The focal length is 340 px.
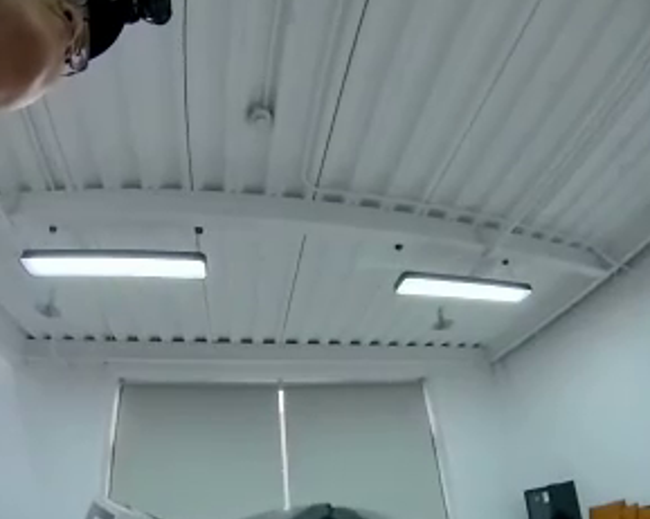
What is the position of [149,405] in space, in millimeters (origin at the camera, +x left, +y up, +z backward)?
(1838, -1421, -3070)

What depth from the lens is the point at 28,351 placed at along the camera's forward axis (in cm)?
289.2

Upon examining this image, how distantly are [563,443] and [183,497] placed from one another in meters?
3.945

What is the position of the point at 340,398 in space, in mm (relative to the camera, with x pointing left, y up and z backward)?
(-166, -1538, -3543)

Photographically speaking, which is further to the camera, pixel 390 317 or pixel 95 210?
pixel 390 317

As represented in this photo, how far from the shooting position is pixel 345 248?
2532mm

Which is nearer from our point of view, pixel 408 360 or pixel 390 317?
pixel 390 317

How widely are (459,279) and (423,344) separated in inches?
72.27

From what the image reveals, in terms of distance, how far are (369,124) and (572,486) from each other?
3737 mm

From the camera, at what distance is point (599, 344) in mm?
2661

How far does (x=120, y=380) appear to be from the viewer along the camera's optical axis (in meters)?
3.121

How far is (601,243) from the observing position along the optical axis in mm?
2592

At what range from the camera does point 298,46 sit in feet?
4.864

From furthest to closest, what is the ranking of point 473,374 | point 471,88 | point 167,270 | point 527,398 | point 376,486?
point 473,374 → point 527,398 → point 376,486 → point 167,270 → point 471,88

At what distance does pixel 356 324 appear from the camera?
134.25 inches

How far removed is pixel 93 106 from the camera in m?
1.533

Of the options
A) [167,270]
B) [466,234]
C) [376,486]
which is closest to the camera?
[167,270]

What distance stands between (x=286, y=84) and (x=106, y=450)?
11.104 feet

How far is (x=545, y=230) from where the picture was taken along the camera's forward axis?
2.467 metres

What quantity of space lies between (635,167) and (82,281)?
428.1 centimetres

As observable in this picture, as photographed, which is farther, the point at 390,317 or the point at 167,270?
the point at 390,317

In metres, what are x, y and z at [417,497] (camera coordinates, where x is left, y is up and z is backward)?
(-0.976, -2.479, -2.916)

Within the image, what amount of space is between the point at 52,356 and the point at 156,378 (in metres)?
1.165
